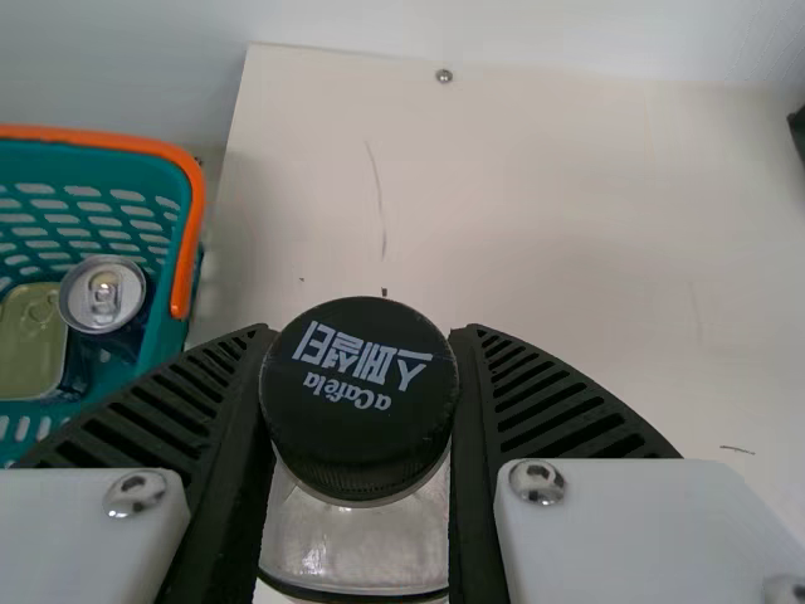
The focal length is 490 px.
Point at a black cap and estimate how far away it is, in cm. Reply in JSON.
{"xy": [359, 380], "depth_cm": 9.5}
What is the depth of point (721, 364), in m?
0.35
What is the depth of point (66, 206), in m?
0.38
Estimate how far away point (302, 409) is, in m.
0.09
